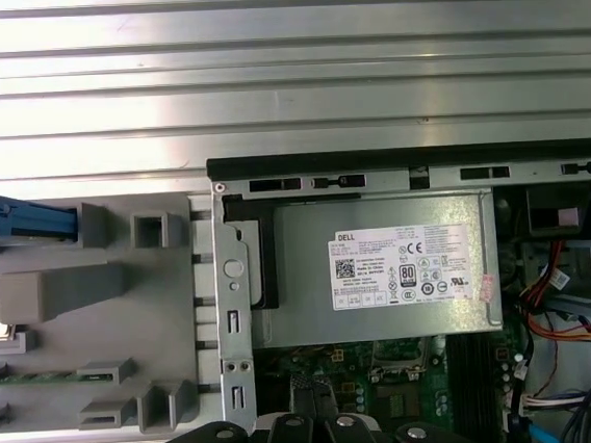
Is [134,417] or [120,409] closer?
[120,409]

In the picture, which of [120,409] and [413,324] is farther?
[120,409]

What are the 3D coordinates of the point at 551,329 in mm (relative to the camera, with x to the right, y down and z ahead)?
(209, 88, 335)

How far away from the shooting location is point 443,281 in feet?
0.74

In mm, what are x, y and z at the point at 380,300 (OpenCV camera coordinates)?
(46, 43, 223)

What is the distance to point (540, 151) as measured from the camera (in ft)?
0.72

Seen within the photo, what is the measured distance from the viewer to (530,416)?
0.34m

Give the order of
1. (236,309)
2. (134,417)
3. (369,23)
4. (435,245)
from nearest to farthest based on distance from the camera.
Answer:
(236,309) < (435,245) < (134,417) < (369,23)

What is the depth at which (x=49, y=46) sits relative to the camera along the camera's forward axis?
1.251ft

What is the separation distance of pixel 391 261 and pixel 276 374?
181 mm

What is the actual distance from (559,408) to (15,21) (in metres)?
0.58

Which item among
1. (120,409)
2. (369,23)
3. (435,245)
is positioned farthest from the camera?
(369,23)

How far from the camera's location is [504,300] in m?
0.36

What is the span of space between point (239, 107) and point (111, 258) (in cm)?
18.1

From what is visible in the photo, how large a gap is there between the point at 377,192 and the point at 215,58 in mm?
248

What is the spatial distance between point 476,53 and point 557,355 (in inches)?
11.31

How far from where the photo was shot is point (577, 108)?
39.7cm

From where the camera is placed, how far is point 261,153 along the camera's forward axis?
0.38 meters

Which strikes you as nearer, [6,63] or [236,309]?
[236,309]

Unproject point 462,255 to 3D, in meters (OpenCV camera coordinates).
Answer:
(0.091, 0.019, 0.226)

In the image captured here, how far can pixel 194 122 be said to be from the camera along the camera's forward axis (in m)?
0.38

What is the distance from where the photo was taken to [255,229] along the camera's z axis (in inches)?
8.24

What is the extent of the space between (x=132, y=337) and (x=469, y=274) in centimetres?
28.9
